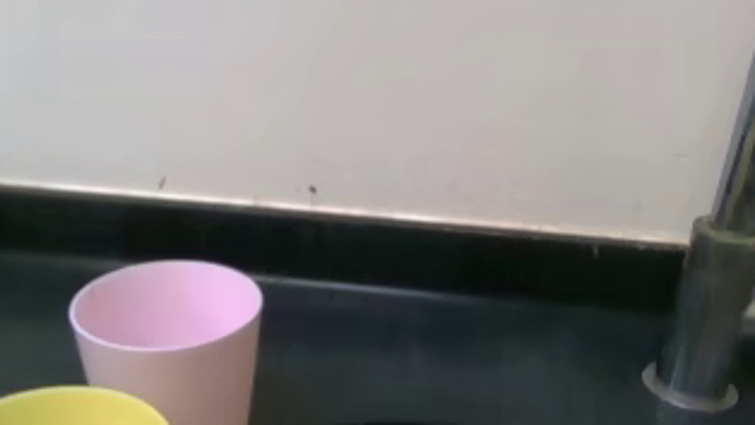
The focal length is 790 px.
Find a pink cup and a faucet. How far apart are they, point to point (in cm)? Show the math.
Pink cup: at (167, 313), depth ≈ 34.7 cm
Faucet: at (739, 303), depth ≈ 37.0 cm
Offset in the image plane ≈ 26.4 cm
Depth offset = 37.0 − 34.7 = 2.3 cm
Distance = √(offset in the image plane² + depth offset²) = √(26.4² + 2.3²) = 26.5 cm
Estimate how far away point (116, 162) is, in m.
0.503
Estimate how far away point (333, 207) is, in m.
0.497
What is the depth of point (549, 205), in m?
0.479
